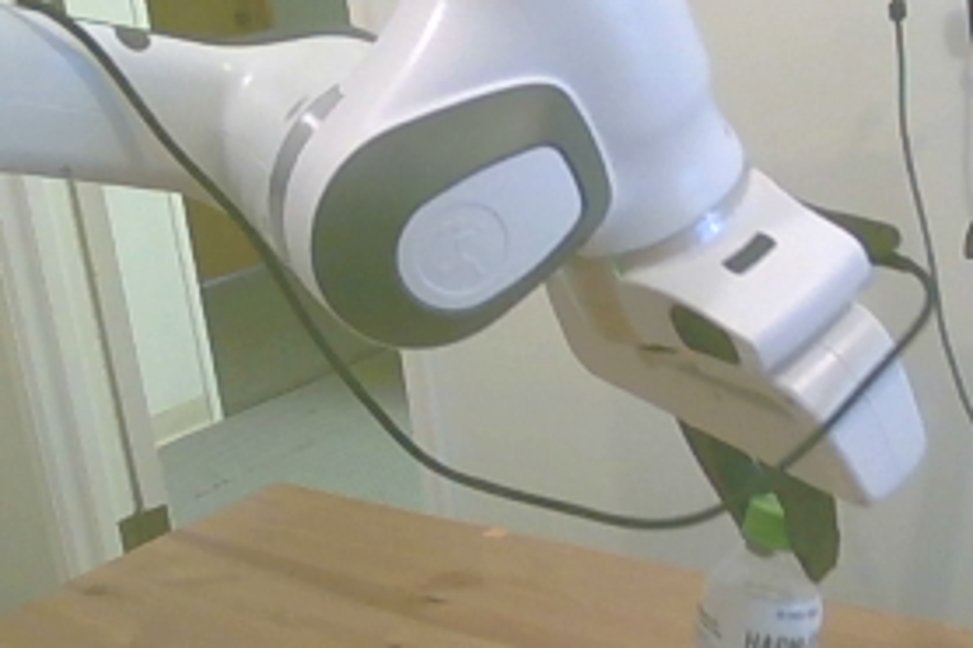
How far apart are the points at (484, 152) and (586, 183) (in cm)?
4.3
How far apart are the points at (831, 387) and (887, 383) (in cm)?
2.5
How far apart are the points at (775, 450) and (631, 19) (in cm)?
19.1
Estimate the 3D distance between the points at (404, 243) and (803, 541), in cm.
26.4
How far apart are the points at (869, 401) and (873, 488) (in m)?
0.04
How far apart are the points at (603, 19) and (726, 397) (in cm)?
17.6
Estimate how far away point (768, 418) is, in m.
0.55
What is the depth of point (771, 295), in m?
0.50
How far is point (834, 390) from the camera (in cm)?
50.7
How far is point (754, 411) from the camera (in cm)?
55.9
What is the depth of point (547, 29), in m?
0.47
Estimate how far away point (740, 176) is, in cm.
53.1
